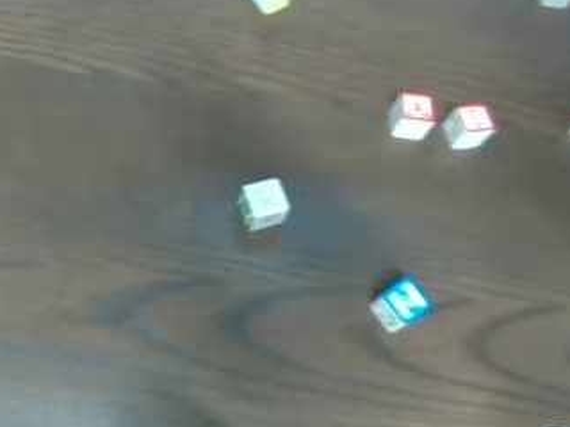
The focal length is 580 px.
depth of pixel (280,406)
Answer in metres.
0.432 metres

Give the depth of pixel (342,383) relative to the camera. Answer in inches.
17.7 inches

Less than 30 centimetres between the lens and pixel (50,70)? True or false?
false

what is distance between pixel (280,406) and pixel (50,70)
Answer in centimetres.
34.9 centimetres

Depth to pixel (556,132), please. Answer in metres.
0.598 metres

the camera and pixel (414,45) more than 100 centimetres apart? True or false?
false

